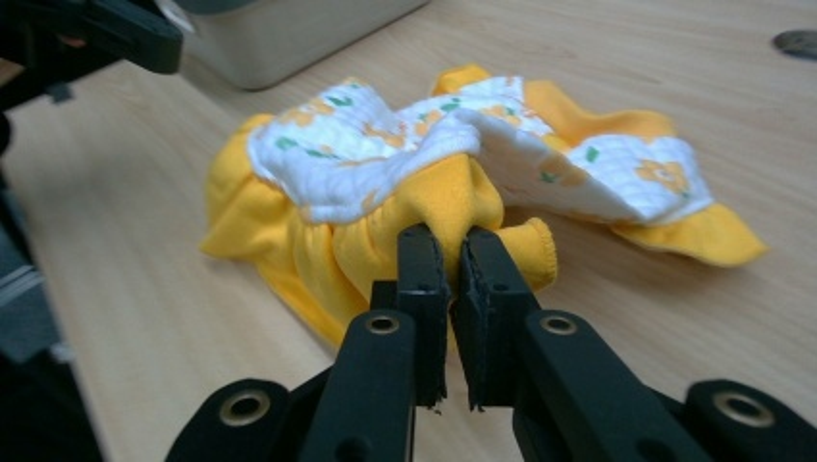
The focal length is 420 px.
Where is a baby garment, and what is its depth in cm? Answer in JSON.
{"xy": [338, 172], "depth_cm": 18.0}
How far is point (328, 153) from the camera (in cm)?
20.8
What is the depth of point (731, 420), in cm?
5.1
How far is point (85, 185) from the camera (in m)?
0.333
